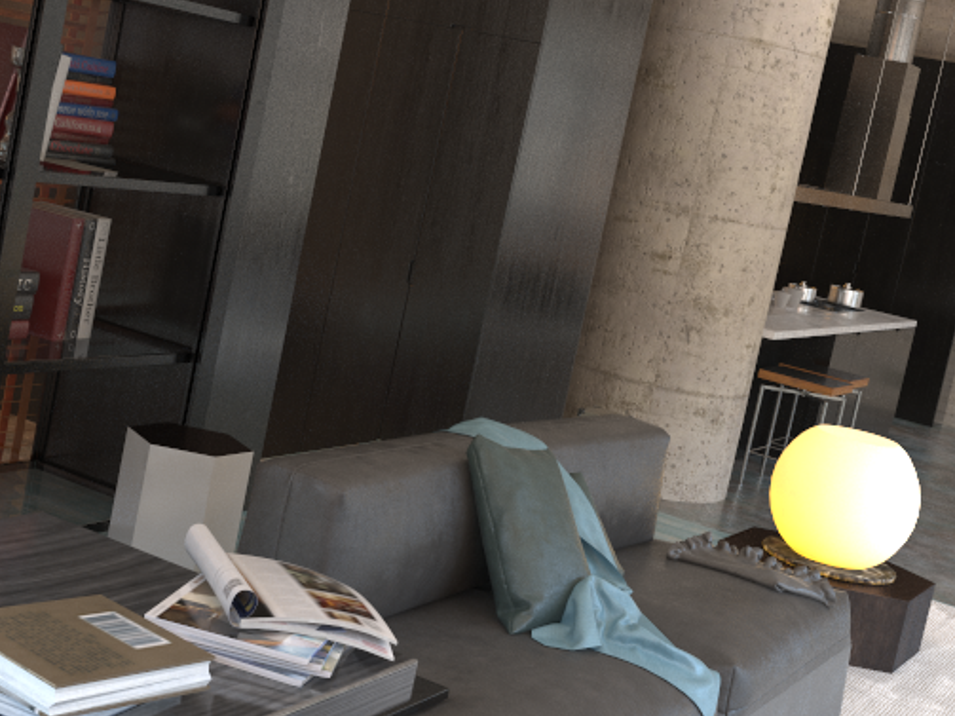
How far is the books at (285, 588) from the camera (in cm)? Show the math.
Endpoints: (187, 552), (395, 640)
Physical size ~ 35.6 cm
Size in the image = sqrt((395 - 187)**2 + (640 - 552)**2) = 226 px
Focal length ~ 1680 px
Distance from the camera = focal length * physical size / size in the image = 1680 * 35.6 / 226 = 264.6 cm
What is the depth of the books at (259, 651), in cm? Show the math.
Endpoints: (170, 629), (337, 659)
Physical size ~ 26.3 cm
Size in the image = sqrt((337 - 170)**2 + (659 - 629)**2) = 170 px
Distance from the camera = focal length * physical size / size in the image = 1680 * 26.3 / 170 = 259.9 cm
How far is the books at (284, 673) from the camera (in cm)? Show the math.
Endpoints: (213, 660), (341, 656)
Physical size ~ 19.9 cm
Size in the image = sqrt((341 - 213)**2 + (660 - 656)**2) = 128 px
Distance from the camera = focal length * physical size / size in the image = 1680 * 19.9 / 128 = 261.2 cm
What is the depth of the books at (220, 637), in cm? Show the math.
Endpoints: (169, 595), (317, 668)
Physical size ~ 25.5 cm
Size in the image = sqrt((317 - 169)**2 + (668 - 595)**2) = 165 px
Distance from the camera = focal length * physical size / size in the image = 1680 * 25.5 / 165 = 259.6 cm
